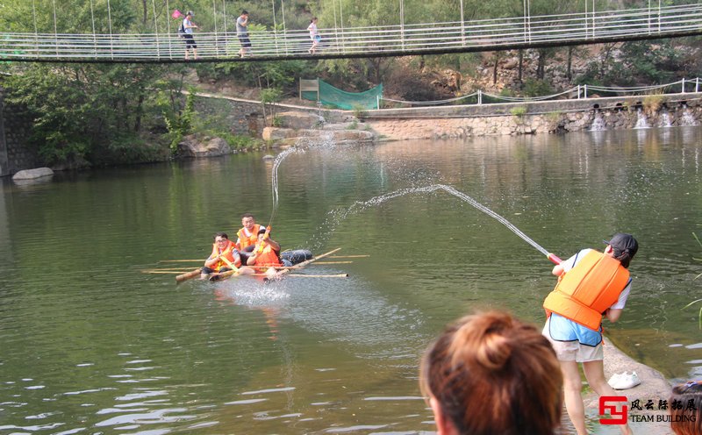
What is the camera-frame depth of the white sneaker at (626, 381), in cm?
715.6
